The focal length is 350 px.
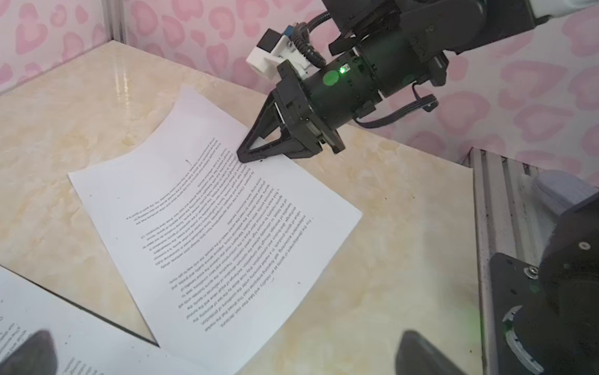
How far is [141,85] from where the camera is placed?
57.5 centimetres

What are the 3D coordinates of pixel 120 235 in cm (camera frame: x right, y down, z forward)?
(-19.7, 5.0, 36.6)

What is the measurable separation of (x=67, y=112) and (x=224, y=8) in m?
0.33

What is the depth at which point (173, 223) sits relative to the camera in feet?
1.29

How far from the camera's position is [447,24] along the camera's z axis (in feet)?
0.89

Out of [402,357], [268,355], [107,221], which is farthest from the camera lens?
[107,221]

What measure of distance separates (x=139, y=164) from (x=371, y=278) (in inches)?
12.19

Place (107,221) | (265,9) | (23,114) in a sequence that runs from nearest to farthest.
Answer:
(107,221)
(23,114)
(265,9)

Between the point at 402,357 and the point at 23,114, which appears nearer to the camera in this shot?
the point at 402,357

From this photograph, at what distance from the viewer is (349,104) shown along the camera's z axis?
34.3 centimetres

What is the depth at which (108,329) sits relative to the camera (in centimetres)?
29.6

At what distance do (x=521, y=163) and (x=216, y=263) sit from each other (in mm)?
504

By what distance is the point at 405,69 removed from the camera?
0.33 metres

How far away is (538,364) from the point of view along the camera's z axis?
37.0cm

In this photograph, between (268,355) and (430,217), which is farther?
(430,217)

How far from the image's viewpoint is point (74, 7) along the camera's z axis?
0.58 meters

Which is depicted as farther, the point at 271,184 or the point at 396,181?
the point at 396,181

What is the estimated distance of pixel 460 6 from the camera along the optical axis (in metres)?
0.26

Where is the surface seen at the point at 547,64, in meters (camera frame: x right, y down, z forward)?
(0.324, -0.159, 0.547)

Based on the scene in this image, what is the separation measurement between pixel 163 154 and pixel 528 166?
554mm

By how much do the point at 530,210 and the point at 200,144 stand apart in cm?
44.9

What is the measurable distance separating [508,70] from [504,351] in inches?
14.27

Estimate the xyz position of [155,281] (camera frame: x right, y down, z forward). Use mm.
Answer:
(-145, 88, 343)
